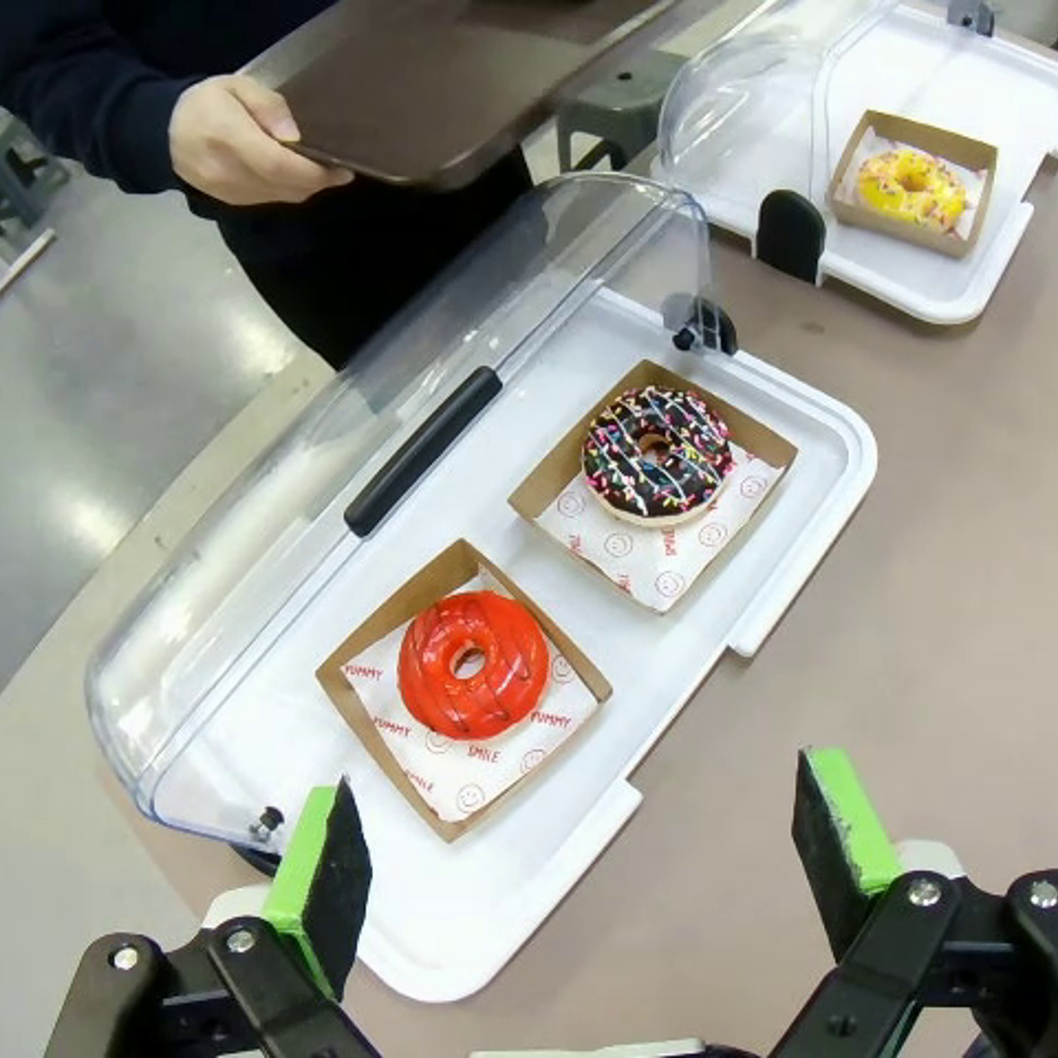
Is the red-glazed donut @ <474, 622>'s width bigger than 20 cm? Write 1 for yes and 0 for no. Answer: 0
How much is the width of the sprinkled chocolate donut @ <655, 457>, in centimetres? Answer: The width of the sprinkled chocolate donut @ <655, 457> is 9.2 cm.
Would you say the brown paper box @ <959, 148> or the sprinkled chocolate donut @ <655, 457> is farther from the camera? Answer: Of the pair the brown paper box @ <959, 148> and the sprinkled chocolate donut @ <655, 457>, the one farther out is the brown paper box.
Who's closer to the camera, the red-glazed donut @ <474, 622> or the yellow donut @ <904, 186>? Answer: The nearer to the camera, of the red-glazed donut @ <474, 622> and the yellow donut @ <904, 186>, is the red-glazed donut.
